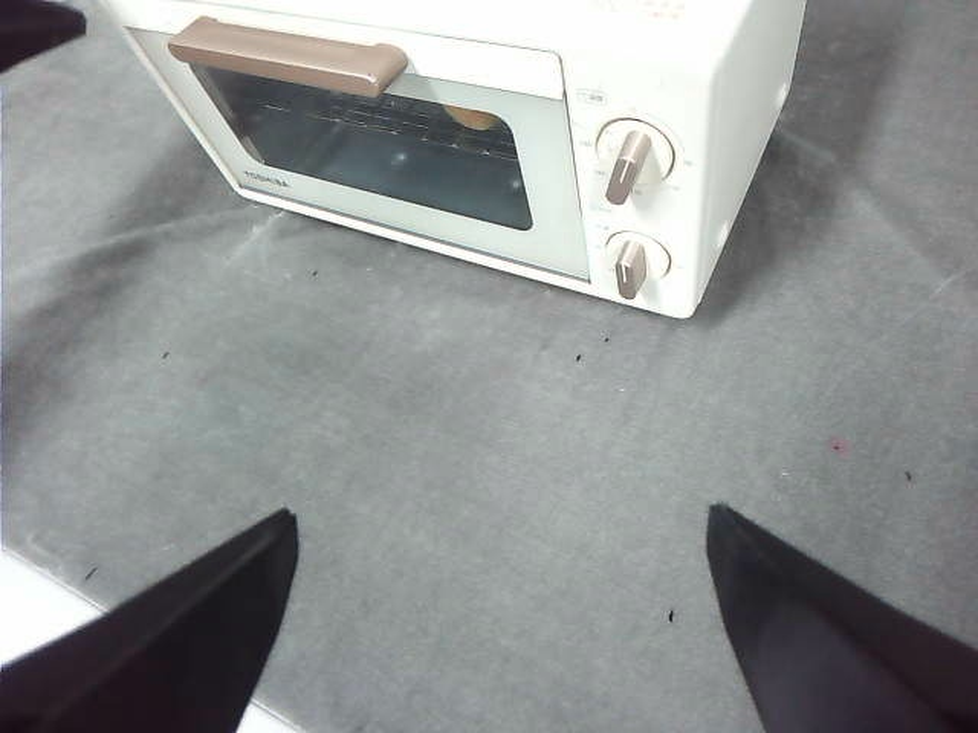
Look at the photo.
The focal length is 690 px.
Query: How far does the hand need to go straight ahead to be even with the handle at pixel (297, 60)?
Result: 26.2 cm
Query: Which side would I find the handle at pixel (297, 60) on relative to my fingers, left or right?
Result: left
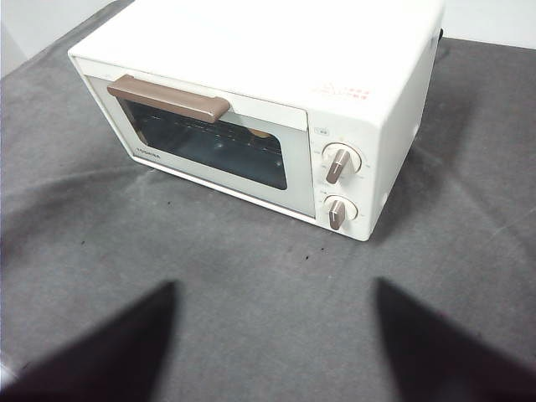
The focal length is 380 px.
Query: How far does the hand need to go straight ahead to be even with the handle at pixel (207, 109)?
Result: 25.0 cm
Query: Which side would I find the handle at pixel (207, 109) on relative to my fingers, left or right?
Result: left
